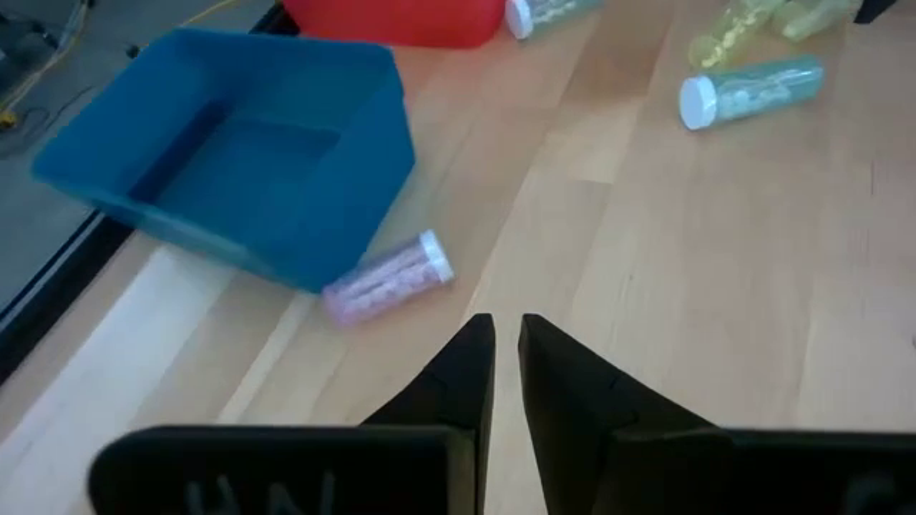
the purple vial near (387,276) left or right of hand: left
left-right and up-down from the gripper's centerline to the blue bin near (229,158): 17.3 cm left, 1.5 cm up
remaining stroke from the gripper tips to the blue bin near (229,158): 22.9 cm
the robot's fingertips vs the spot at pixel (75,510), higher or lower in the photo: higher
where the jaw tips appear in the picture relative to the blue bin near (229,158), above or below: below
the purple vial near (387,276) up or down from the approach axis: down
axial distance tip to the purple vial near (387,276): 10.9 cm
